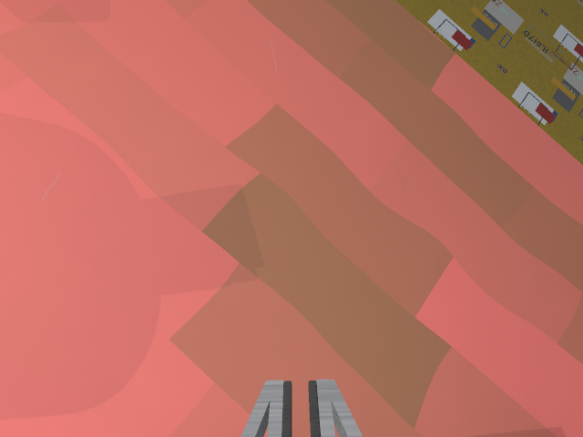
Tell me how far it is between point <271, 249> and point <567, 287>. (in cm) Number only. 15.4
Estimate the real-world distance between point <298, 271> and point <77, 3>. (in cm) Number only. 15.5
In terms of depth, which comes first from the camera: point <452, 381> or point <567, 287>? point <452, 381>
